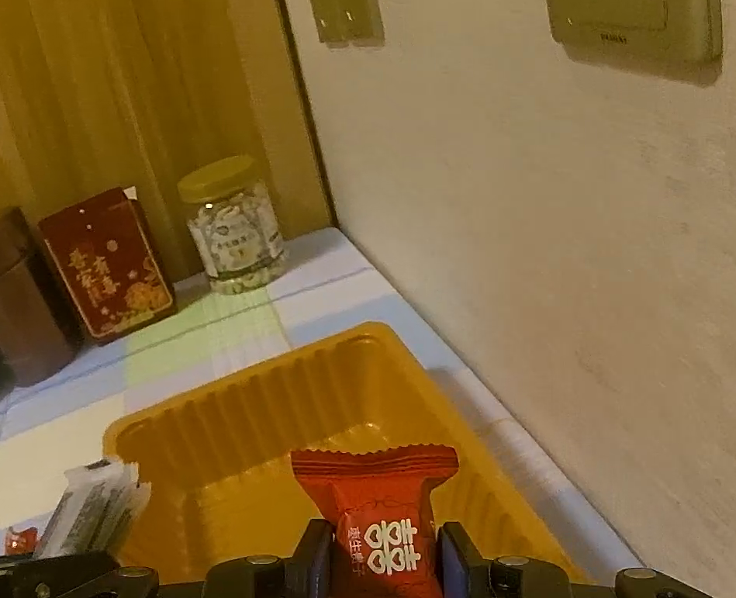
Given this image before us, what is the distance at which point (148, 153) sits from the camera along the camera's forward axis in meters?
0.66

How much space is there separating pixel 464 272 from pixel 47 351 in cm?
48.6

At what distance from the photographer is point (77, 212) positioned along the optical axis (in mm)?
562

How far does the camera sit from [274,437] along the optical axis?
0.40 m

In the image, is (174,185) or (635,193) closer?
(635,193)

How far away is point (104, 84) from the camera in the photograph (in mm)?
604

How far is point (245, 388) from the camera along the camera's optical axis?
1.267 ft

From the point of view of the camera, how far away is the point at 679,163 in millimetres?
177

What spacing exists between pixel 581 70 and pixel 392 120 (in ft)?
0.81

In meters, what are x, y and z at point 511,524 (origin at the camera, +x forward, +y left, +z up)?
(0.239, -0.064, -0.099)

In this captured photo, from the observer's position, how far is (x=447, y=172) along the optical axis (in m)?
0.38

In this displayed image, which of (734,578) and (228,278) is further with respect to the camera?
(228,278)

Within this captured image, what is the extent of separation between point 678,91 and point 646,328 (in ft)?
0.34

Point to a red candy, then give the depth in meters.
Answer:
[374,541], 0.123 meters

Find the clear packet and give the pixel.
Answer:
(91, 507)

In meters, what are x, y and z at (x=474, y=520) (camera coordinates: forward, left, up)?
(0.280, -0.055, -0.112)

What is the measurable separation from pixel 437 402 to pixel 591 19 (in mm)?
216

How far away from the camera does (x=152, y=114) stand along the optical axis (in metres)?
0.64

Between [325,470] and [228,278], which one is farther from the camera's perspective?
[228,278]
